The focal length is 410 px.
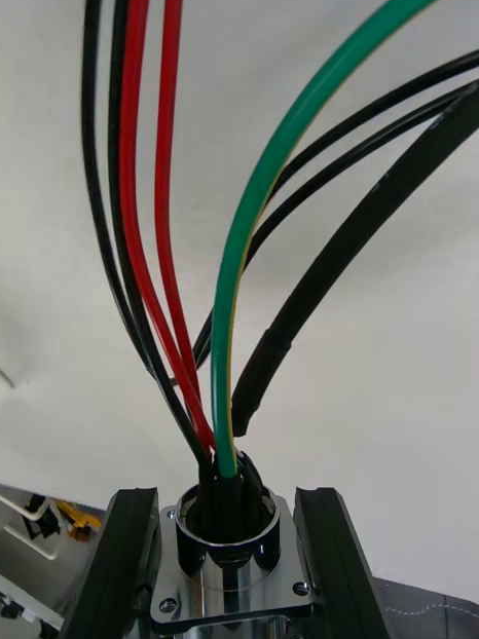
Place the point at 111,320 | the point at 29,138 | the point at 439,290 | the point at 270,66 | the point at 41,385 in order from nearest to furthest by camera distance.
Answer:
the point at 270,66
the point at 439,290
the point at 29,138
the point at 111,320
the point at 41,385

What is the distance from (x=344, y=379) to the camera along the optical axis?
17.9 centimetres

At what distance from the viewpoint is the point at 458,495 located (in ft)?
0.643

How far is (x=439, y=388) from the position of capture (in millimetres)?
162

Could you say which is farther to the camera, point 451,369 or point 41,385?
point 41,385

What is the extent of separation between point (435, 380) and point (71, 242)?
6.98 inches

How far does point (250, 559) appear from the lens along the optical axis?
0.087 metres

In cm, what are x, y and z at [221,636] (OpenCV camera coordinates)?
(-0.4, 6.5, 8.1)

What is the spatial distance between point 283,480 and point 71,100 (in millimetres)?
230

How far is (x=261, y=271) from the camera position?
0.166 meters

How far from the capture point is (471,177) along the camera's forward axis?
11.3cm

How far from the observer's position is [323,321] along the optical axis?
0.164 metres

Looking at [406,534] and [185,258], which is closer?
[185,258]

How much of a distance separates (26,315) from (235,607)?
0.752 feet

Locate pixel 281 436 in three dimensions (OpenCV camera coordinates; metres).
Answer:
(0.023, 0.065, 0.224)

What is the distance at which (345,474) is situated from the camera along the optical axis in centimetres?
22.2

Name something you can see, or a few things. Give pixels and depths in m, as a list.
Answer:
- round metal socket (225, 574): 0.085 m

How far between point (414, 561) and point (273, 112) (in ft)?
0.880
